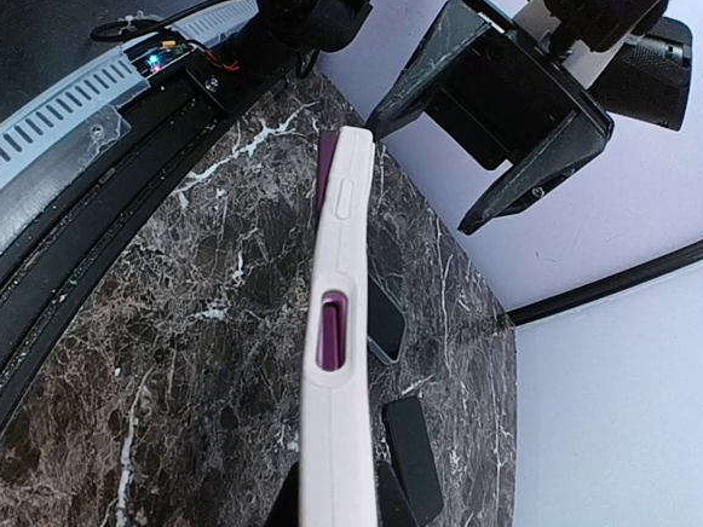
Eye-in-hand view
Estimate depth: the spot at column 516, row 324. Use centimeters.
91.3 centimeters
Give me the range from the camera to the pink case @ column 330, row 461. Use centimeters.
5.9 centimeters
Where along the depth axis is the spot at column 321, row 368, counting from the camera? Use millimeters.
72 millimeters
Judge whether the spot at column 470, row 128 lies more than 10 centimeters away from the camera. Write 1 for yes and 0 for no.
1
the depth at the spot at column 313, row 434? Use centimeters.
6.2 centimeters
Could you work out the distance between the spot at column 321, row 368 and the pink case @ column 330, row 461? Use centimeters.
1.8 centimeters
